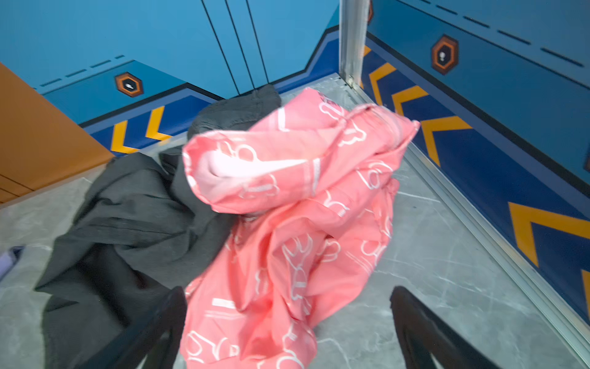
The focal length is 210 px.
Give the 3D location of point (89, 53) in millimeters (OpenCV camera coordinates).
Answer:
(-333, -197, 347)

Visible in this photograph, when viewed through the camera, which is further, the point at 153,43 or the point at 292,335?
the point at 153,43

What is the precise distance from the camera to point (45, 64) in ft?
1.11

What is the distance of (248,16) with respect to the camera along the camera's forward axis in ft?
1.25

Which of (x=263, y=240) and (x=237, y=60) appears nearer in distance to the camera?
(x=263, y=240)

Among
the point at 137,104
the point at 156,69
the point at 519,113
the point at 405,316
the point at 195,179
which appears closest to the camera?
the point at 405,316

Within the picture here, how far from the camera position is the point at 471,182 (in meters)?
0.31

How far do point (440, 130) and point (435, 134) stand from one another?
13 millimetres

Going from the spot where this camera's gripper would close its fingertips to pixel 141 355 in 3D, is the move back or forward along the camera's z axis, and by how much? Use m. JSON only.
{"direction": "back", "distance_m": 0.027}

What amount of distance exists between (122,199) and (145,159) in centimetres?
5.4

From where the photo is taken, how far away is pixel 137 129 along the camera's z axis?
0.46 metres

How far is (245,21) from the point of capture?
38.5 cm

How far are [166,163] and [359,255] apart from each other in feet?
0.97

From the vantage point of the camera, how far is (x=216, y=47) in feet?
1.31

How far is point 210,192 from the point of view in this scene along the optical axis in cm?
15.7

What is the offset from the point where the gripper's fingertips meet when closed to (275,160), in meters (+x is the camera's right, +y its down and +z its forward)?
(-0.009, -0.063, 0.065)

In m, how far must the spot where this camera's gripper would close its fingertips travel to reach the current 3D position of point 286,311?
0.12

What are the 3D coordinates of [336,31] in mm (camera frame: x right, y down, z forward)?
(105, -301, 450)

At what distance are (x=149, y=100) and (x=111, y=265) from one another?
0.30 metres

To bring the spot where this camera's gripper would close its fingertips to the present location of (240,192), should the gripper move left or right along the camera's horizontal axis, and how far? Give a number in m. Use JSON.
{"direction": "left", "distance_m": 0.035}

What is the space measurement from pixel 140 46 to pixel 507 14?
1.664 ft

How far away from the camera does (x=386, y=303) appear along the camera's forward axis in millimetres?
234

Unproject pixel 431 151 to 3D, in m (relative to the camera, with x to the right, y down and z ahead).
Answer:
(0.254, -0.046, 0.366)

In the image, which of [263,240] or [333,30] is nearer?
[263,240]

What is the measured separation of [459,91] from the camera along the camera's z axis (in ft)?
0.92

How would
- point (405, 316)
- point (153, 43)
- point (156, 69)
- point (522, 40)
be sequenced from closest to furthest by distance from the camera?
point (405, 316), point (522, 40), point (153, 43), point (156, 69)

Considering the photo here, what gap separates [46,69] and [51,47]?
41mm
